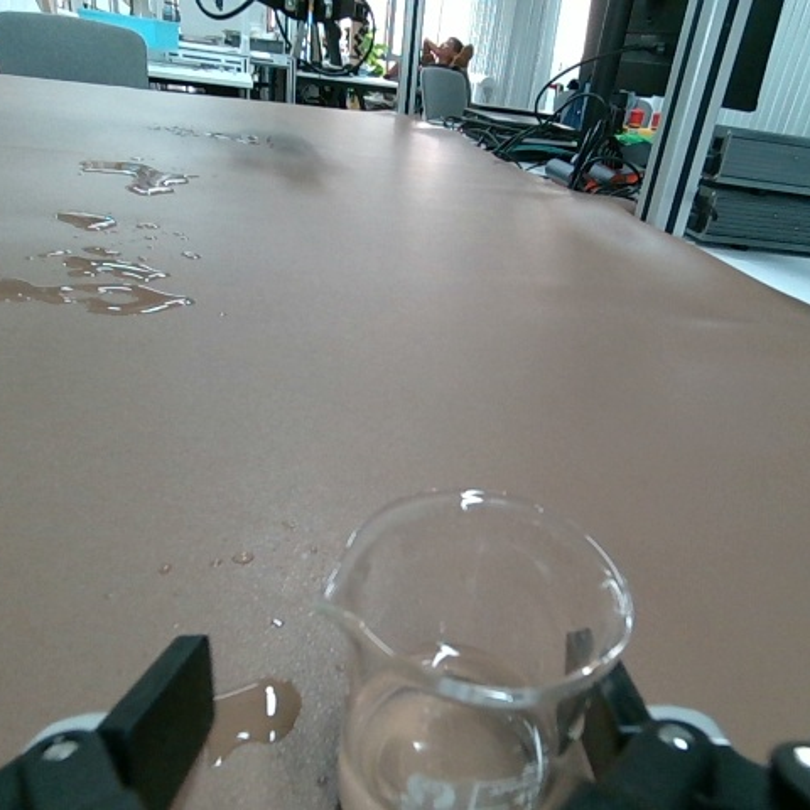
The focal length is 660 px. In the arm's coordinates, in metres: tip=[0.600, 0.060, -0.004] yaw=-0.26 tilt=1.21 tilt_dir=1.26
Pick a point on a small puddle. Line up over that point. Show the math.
Small puddle: pixel (253, 711)
Going straight down, the gripper lands at: (395, 646)
Gap right in the picture: about -0.032 m
Gap up in the picture: about -0.016 m
Picture right, in the arm's axes = (cos(yaw), sin(yaw)) = (cos(-0.26), sin(-0.26)) = (0.966, -0.257)
Picture up, in the arm's axes = (-sin(yaw), cos(yaw)) = (0.257, 0.966)
Move = gap right * picture right + gap up * picture up = -0.032 * (0.966, -0.257) + (-0.016) * (0.257, 0.966) = (-0.035, -0.007) m
Target = tip + move = (0.600, 0.060) + (-0.035, -0.007) = (0.565, 0.053) m
Length of the move = sqrt((-0.035)^2 + (-0.007)^2) = 0.036 m
Lined up before the move (within 0.02 m)? 0.036 >= 0.02, so no
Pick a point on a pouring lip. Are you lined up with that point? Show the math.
Pouring lip: pixel (340, 601)
Going straight down, the gripper lands at: (395, 646)
Gap right in the picture: about -0.016 m
Gap up in the picture: about 0.016 m
Picture right, in the arm's axes = (cos(yaw), sin(yaw)) = (cos(-0.26), sin(-0.26)) = (0.966, -0.257)
Picture up, in the arm's axes = (-sin(yaw), cos(yaw)) = (0.257, 0.966)
Move = gap right * picture right + gap up * picture up = -0.016 * (0.966, -0.257) + 0.016 * (0.257, 0.966) = (-0.011, 0.020) m
Target = tip + move = (0.600, 0.060) + (-0.011, 0.020) = (0.589, 0.080) m
Length of the move = sqrt((-0.011)^2 + 0.020^2) = 0.023 m
Lined up (within 0.02 m)? 0.023 >= 0.02, so no
